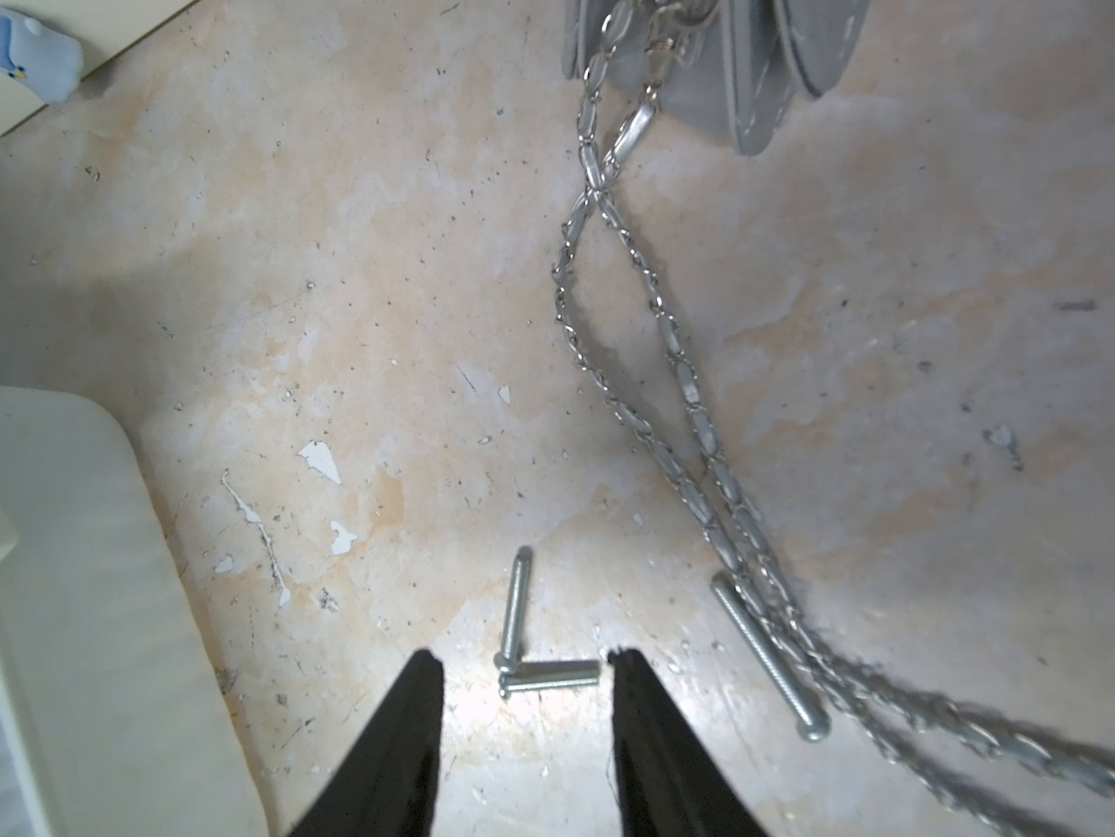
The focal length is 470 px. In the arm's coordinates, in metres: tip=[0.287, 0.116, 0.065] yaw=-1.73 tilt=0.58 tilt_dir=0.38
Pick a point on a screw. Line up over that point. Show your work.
Screw: pixel (508, 658)
Going straight down, the gripper lands at: (557, 591)
Offset right in the image ≈ -0.015 m
Offset up in the image ≈ -0.021 m
Image right, in the arm's axes = (cos(yaw), sin(yaw)) = (cos(-1.73), sin(-1.73)) = (-0.159, -0.987)
Image up, in the arm's axes = (-sin(yaw), cos(yaw)) = (0.987, -0.159)
Move = offset right × image right + offset up × image up = -0.015 × (-0.159, -0.987) + (-0.021) × (0.987, -0.159) = (-0.018, 0.018) m
Goal = tip + move = (0.287, 0.116) + (-0.018, 0.018) = (0.269, 0.134) m
Distance to move = √((-0.018)² + 0.018²) = 0.025 m
Lined up before moving (within 0.02 m)? 0.025 ≥ 0.02, so no
